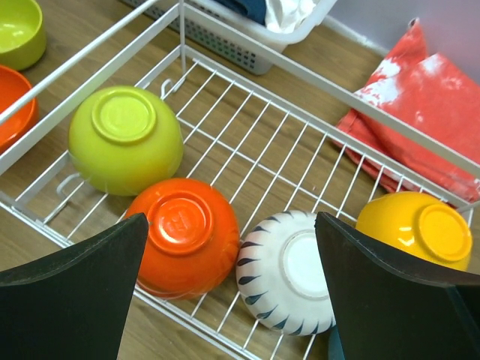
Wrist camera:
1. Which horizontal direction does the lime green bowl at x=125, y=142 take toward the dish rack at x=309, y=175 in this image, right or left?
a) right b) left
a
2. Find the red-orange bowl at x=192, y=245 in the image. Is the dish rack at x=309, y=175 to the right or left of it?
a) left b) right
b
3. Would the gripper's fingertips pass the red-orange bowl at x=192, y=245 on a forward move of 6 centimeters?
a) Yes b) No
a
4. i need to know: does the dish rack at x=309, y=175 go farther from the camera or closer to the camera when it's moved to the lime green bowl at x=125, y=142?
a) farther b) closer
b
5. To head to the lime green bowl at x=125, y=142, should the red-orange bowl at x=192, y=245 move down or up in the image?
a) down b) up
b
